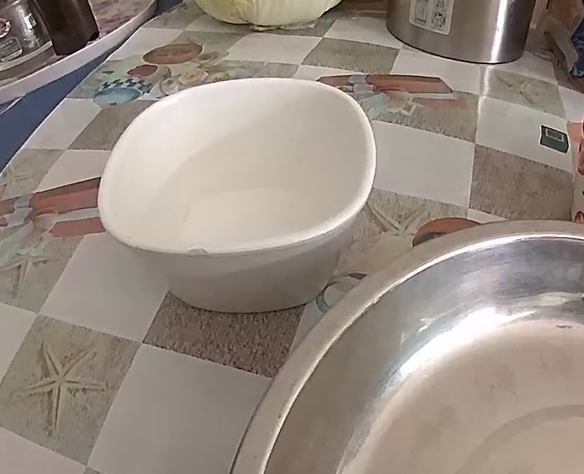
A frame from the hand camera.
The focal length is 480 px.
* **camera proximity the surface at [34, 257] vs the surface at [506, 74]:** the surface at [34, 257]
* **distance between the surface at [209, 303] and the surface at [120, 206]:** 0.057 m
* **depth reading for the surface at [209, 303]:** 0.205 m
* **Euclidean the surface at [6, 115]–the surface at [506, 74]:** 0.423 m
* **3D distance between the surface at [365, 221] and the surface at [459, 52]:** 0.217 m
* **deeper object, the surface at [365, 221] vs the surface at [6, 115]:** the surface at [6, 115]
